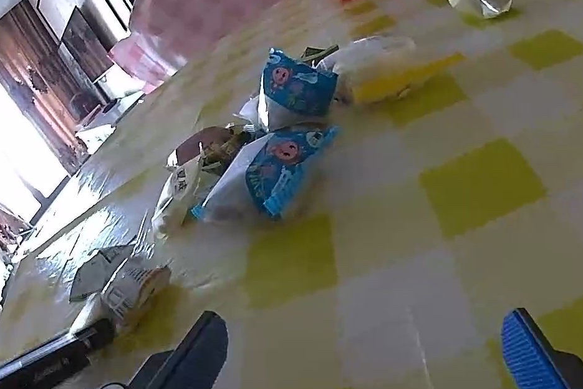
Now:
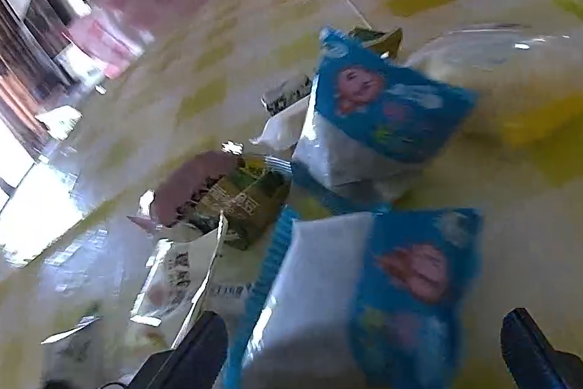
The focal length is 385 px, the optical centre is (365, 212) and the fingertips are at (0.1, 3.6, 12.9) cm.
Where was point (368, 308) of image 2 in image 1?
[258, 167]
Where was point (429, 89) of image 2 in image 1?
[314, 74]
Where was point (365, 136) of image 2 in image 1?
[283, 102]
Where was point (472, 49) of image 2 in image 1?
[356, 50]
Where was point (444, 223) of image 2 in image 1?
[304, 134]
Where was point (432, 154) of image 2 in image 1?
[323, 111]
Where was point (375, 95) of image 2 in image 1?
[287, 79]
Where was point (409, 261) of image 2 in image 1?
[281, 148]
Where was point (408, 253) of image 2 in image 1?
[281, 144]
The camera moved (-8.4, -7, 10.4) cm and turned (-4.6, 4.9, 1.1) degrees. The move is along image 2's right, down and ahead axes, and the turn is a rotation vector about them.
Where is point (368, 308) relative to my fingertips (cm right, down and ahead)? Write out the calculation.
In image 1: (258, 167)
Lens distortion: small
Corrected for the turn = (258, 167) rotated by (4.6, -4.9, -1.1) degrees = (219, 136)
Disparity in y = 136 − 308 = -172 px
Pixels from centre = 136 − 212 = -76 px
Depth = (focal length × move down − pixels from centre × move ahead) ÷ disparity = (385 × (-7) − (-76) × 10.4) ÷ (-172) = (-2695 − (-790.4)) ÷ (-172) = -1904.6 ÷ (-172) = 11.1 cm
Right of the camera = (x − centre x) × depth ÷ focal length = (368 − 365) × 11.1 ÷ 385 = 0.1 cm
Down from the camera = (y − centre y) × depth ÷ focal length = (308 − 212) × 11.1 ÷ 385 = 2.8 cm
From the fingertips = (right, down, depth) − fingertips = (0.1, 2.8, 11.1) − (0.1, 3.6, 12.9) = (0.0, -0.8, -1.8) cm
Between the fingers? maybe
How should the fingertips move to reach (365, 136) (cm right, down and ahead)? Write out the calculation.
In image 1: (283, 102)
Lens distortion: too large to triangulate
Depth by eye ≈ 14.9 cm
Right of the camera = (x − centre x) × depth ÷ focal length = (365 − 365) × 14.9 ÷ 385 = 0.0 cm
Down from the camera = (y − centre y) × depth ÷ focal length = (136 − 212) × 14.9 ÷ 385 = -2.9 cm
From the fingertips = (right, down, depth) − fingertips = (0.0, -2.9, 14.9) − (0.1, 3.6, 12.9) = (-0.1, -6.5, 2.0) cm
Between the fingers? no
